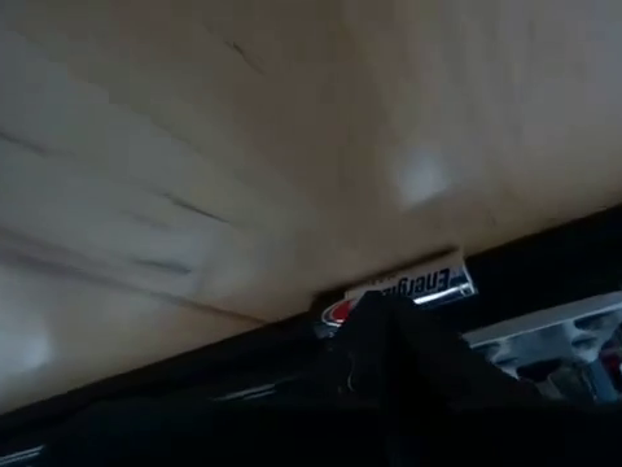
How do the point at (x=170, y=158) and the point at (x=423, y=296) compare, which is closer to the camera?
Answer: point at (x=170, y=158)
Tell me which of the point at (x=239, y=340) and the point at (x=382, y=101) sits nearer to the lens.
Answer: point at (x=382, y=101)
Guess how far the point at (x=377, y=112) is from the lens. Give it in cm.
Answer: 6.1
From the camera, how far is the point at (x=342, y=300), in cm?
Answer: 12.0
